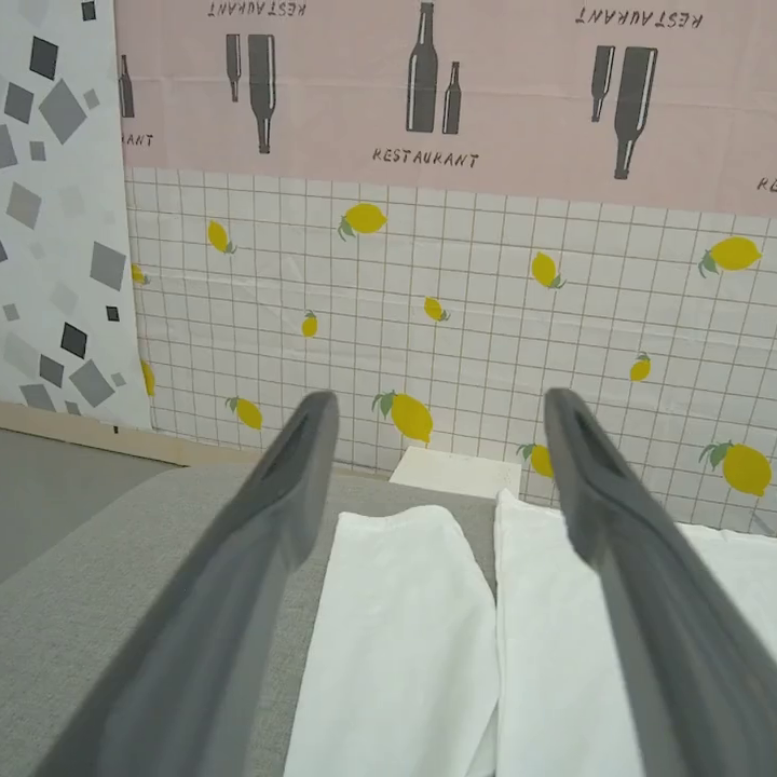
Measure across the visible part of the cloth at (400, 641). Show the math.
True size ≈ 10.5 cm
Endpoints: (311, 641), (494, 641)
Size in pixels = 494 - 311 = 183 px
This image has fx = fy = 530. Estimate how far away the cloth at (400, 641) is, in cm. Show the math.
Depth = focal length · true size / size in pixels = 530 · 10.5 / 183 = 30.4 cm
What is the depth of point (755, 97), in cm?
75.9
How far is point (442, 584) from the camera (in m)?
0.348
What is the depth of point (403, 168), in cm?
89.5
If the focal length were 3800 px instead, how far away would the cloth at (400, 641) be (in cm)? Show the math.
Depth = focal length · true size / size in pixels = 3800 · 10.5 / 183 = 218.0 cm
